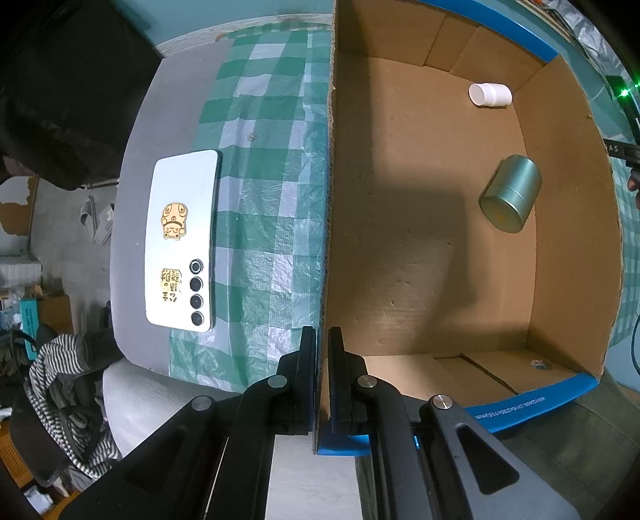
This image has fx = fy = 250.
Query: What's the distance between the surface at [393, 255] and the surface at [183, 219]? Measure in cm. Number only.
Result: 17.7
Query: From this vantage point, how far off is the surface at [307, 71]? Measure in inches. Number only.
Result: 7.2
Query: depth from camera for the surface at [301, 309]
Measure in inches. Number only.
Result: 7.4
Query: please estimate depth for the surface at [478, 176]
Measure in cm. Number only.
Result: 18.0
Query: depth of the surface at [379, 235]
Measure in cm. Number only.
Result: 18.5
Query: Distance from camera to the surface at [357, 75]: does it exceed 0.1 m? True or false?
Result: true
